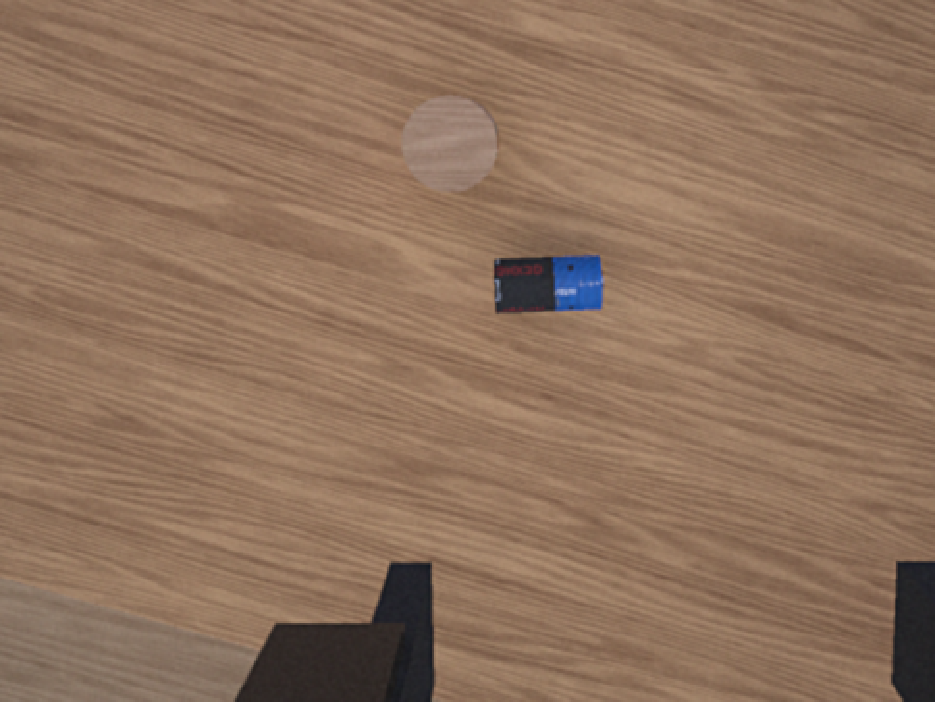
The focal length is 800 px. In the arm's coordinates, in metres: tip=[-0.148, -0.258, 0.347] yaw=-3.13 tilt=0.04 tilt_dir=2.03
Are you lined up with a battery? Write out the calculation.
Battery: at (548, 284)
Where the gripper would land: (563, 282)
Gap right in the picture: about -0.007 m
Gap up in the picture: about -0.001 m
Picture right, in the arm's axes = (cos(yaw), sin(yaw)) = (cos(-3.13), sin(-3.13)) = (-1.000, -0.012)
Picture up, in the arm's axes = (-sin(yaw), cos(yaw)) = (0.012, -1.000)
Move = gap right * picture right + gap up * picture up = -0.007 * (-1.000, -0.012) + (-0.001) * (0.012, -1.000) = (0.007, 0.001) m
Goal = tip + move = (-0.148, -0.258) + (0.007, 0.001) = (-0.141, -0.257) m
Length of the move = sqrt(0.007^2 + 0.001^2) = 0.007 m
Lined up (within 0.02 m)? 0.007 < 0.02, so yes
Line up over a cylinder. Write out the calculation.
Cylinder: at (450, 143)
Where the gripper would land: (563, 282)
Gap right in the picture: about -0.049 m
Gap up in the picture: about 0.065 m
Picture right, in the arm's axes = (cos(yaw), sin(yaw)) = (cos(-3.13), sin(-3.13)) = (-1.000, -0.012)
Picture up, in the arm's axes = (-sin(yaw), cos(yaw)) = (0.012, -1.000)
Move = gap right * picture right + gap up * picture up = -0.049 * (-1.000, -0.012) + 0.065 * (0.012, -1.000) = (0.050, -0.064) m
Goal = tip + move = (-0.148, -0.258) + (0.050, -0.064) = (-0.098, -0.322) m
Length of the move = sqrt(0.050^2 + (-0.064)^2) = 0.081 m
Lined up to begin with (within 0.02 m)? 0.081 >= 0.02, so no
